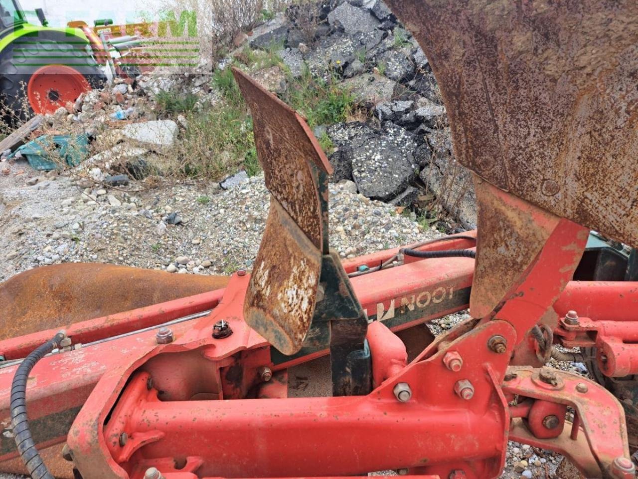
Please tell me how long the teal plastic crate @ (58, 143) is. I'd guess 550 mm.
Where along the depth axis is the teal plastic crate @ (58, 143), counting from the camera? It's about 4850 mm away.
